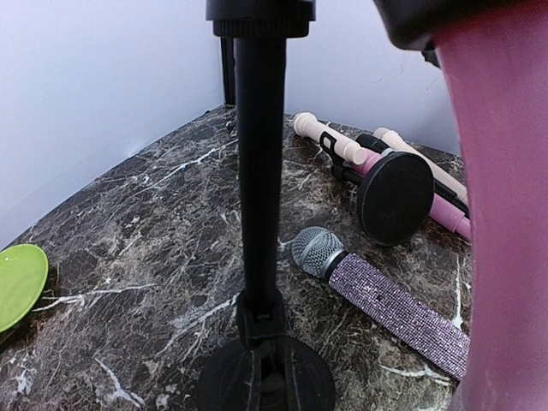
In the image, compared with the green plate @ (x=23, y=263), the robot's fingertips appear lower.
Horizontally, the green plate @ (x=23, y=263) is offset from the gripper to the left.
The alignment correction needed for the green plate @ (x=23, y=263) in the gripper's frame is 33.8 centimetres to the left and 10.6 centimetres down.
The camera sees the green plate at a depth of 30.2 centimetres.
